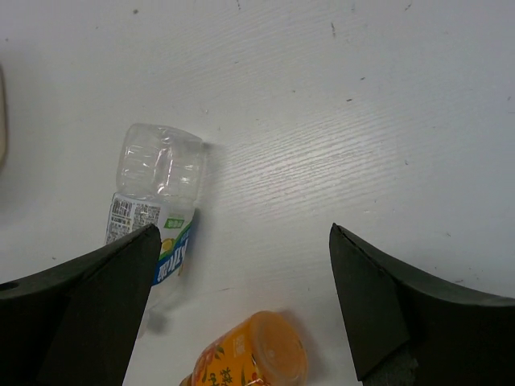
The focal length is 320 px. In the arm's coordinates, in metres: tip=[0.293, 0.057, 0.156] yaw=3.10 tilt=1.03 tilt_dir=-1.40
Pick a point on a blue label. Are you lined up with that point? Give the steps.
Blue label: at (170, 260)
Spot straight below the gripper: (302, 232)
Error right in the picture ≈ -0.110 m
Error up in the picture ≈ -0.027 m
Picture right, in the arm's axes = (cos(yaw), sin(yaw)) = (cos(3.10), sin(3.10)) = (-0.999, 0.042)
Picture up, in the arm's axes = (-sin(yaw), cos(yaw)) = (-0.042, -0.999)
Move = error right * picture right + error up * picture up = -0.110 * (-0.999, 0.042) + (-0.027) * (-0.042, -0.999) = (0.111, 0.022) m
Goal = tip + move = (0.293, 0.057) + (0.111, 0.022) = (0.404, 0.079) m
Distance to move = sqrt(0.111^2 + 0.022^2) = 0.113 m
Lined up (within 0.02 m)? 0.113 >= 0.02, so no
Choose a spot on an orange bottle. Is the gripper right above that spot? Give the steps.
Orange bottle: at (261, 353)
Spot straight below the gripper: (302, 232)
Error right in the picture ≈ -0.017 m
Error up in the picture ≈ -0.086 m
Picture right, in the arm's axes = (cos(yaw), sin(yaw)) = (cos(3.10), sin(3.10)) = (-0.999, 0.042)
Picture up, in the arm's axes = (-sin(yaw), cos(yaw)) = (-0.042, -0.999)
Move = error right * picture right + error up * picture up = -0.017 * (-0.999, 0.042) + (-0.086) * (-0.042, -0.999) = (0.021, 0.085) m
Goal = tip + move = (0.293, 0.057) + (0.021, 0.085) = (0.314, 0.142) m
Distance to move = sqrt(0.021^2 + 0.085^2) = 0.088 m
Lined up (within 0.02 m)? 0.088 >= 0.02, so no
